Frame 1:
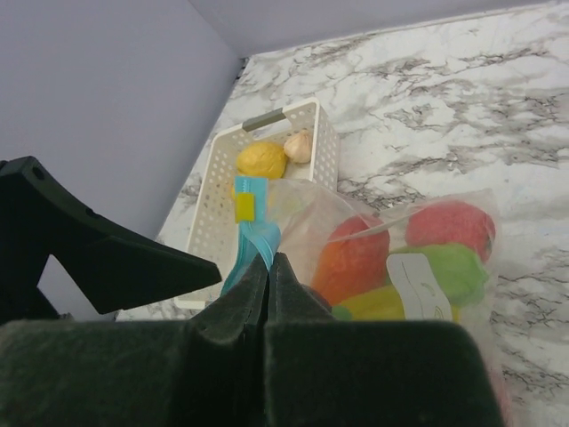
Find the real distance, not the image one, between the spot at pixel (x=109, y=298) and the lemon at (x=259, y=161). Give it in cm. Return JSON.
{"answer_cm": 36.1}
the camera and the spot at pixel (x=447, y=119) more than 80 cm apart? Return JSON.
{"answer": false}
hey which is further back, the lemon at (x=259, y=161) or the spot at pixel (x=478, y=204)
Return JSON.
{"answer": "lemon at (x=259, y=161)"}
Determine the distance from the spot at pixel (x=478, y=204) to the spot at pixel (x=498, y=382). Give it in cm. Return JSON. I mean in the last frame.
{"answer_cm": 17.9}
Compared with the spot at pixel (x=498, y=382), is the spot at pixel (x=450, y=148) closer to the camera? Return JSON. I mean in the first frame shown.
{"answer": false}
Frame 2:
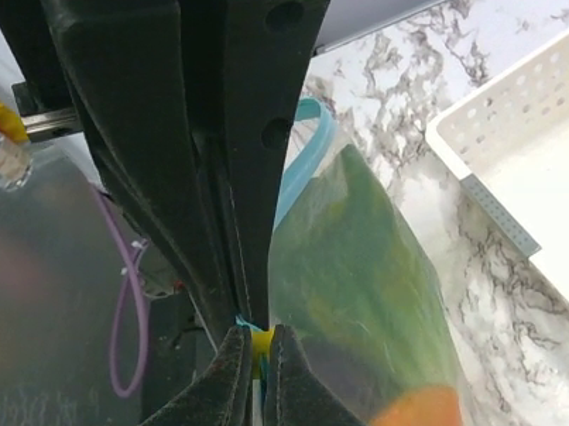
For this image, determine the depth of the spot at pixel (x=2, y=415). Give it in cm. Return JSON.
{"answer_cm": 60.3}
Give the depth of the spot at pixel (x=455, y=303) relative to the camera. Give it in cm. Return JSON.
{"answer_cm": 43.7}
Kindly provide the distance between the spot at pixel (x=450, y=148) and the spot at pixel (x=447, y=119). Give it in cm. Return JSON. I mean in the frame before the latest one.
{"answer_cm": 4.4}
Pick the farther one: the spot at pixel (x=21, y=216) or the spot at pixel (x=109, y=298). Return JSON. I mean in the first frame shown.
{"answer": "spot at pixel (x=109, y=298)"}
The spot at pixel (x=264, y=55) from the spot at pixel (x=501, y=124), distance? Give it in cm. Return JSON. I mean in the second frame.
{"answer_cm": 39.6}
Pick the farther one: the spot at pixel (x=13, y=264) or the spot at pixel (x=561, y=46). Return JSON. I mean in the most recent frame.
{"answer": "spot at pixel (x=13, y=264)"}
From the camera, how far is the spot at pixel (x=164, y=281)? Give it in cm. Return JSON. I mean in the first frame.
{"answer_cm": 20.9}
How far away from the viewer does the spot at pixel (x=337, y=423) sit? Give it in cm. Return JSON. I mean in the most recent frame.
{"answer_cm": 8.0}
